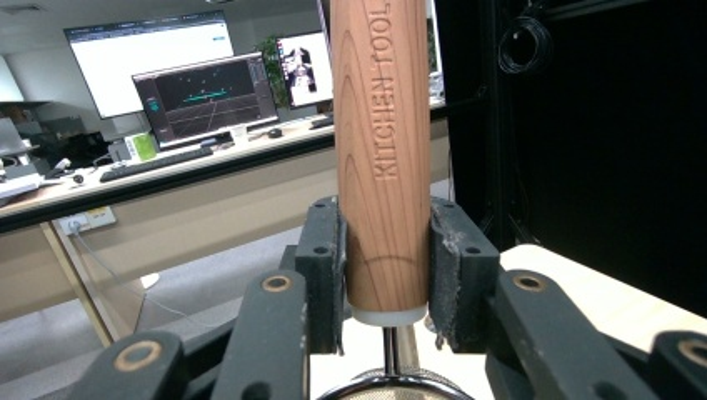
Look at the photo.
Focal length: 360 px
How much more depth does point <75, 32> have than the wooden handle located at <386, 159>?
Answer: 3.28 m
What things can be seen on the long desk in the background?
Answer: Monitors, a keyboard, a mouse and a green and white item
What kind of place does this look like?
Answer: An office or lab
What is the distance between the camera and point <199, 289>?
Answer: 2.18 m
Point <247, 319> from point <274, 260>, distance?
Answer: 2.40 m
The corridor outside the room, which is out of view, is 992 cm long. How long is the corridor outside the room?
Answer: 992 cm
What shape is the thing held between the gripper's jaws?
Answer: It is a long, rounded cylinder.
What's the distance between point <292, 50> and the wooden handle located at <386, 159>?
Answer: 2.21 m
